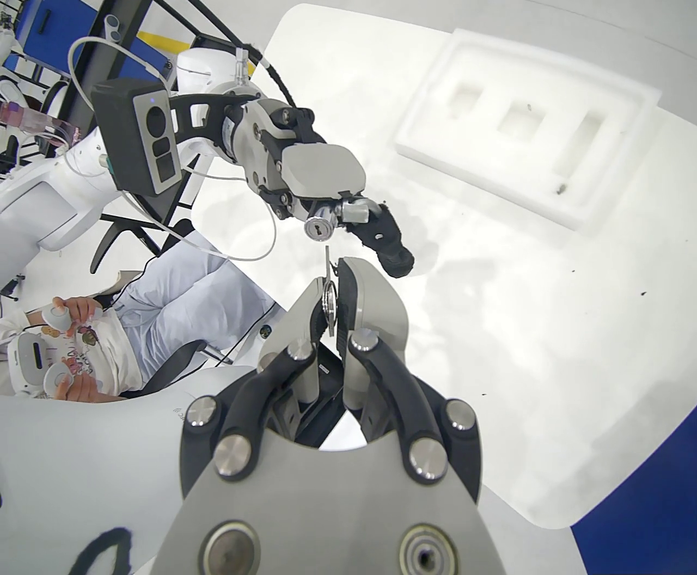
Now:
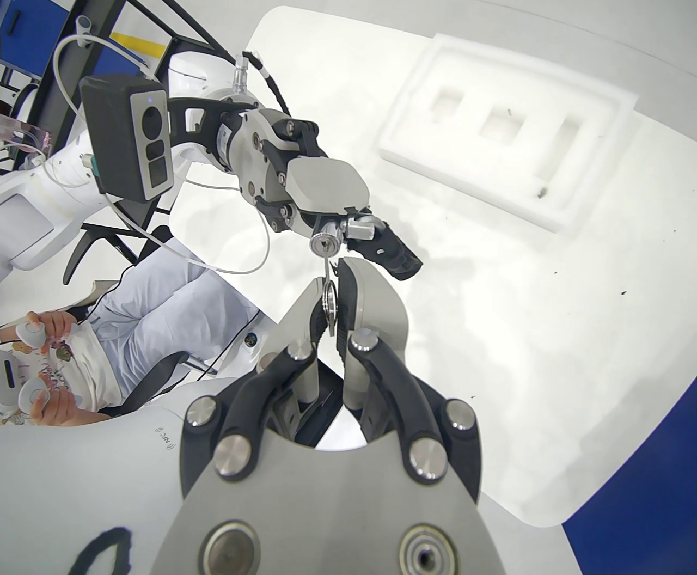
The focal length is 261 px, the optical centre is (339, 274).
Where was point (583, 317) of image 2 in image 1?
[600, 318]
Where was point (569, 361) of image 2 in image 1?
[585, 363]
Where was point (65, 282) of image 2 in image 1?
[92, 271]
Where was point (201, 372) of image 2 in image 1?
[217, 361]
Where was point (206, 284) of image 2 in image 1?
[224, 276]
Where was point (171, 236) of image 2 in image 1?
[192, 229]
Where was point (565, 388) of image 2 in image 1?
[579, 390]
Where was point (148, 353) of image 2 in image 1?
[168, 340]
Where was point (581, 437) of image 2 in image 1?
[594, 440]
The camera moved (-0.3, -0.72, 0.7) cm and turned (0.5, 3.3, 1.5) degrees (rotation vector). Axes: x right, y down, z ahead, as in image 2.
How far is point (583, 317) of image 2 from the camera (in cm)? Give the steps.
Match in image 1: (600, 318)
Lens distortion: too large to triangulate
Depth by eye ≈ 35.1 cm
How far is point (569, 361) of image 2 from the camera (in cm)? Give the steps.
Match in image 1: (585, 363)
Lens distortion: too large to triangulate
Depth by eye ≈ 35.5 cm
